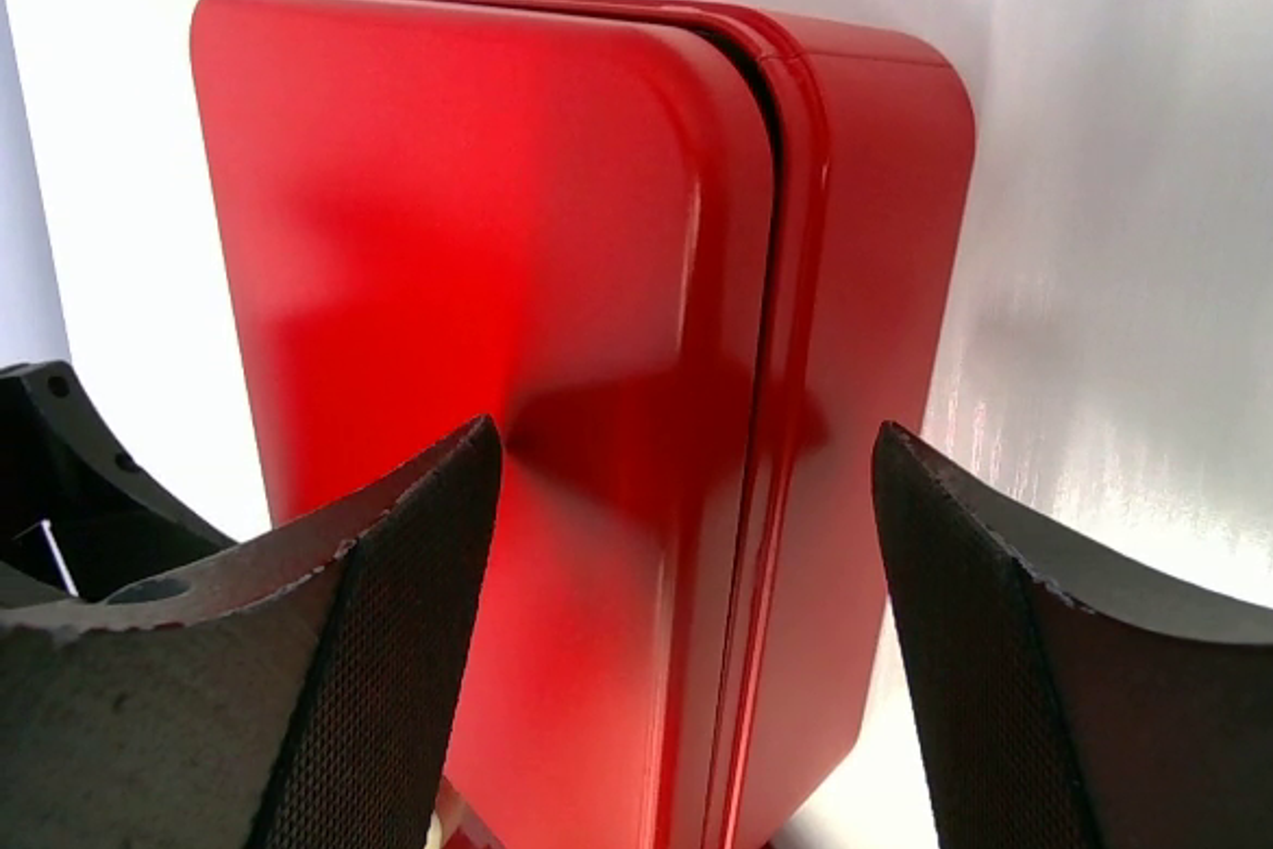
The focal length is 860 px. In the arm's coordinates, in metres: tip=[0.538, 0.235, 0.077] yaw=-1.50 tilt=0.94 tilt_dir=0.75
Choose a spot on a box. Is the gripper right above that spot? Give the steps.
Box: at (479, 253)
Going straight down, the gripper lands at: (683, 441)
Error right in the image ≈ -0.026 m
Error up in the image ≈ 0.032 m
Image right, in the arm's axes = (cos(yaw), sin(yaw)) = (cos(-1.50), sin(-1.50)) = (0.071, -0.997)
Image up, in the arm's axes = (-sin(yaw), cos(yaw)) = (0.997, 0.071)
Move = error right × image right + error up × image up = -0.026 × (0.071, -0.997) + 0.032 × (0.997, 0.071) = (0.030, 0.028) m
Goal = tip + move = (0.538, 0.235) + (0.030, 0.028) = (0.568, 0.263) m
Length of the move = √(0.030² + 0.028²) = 0.041 m
Lined up (within 0.02 m)? 0.041 ≥ 0.02, so no
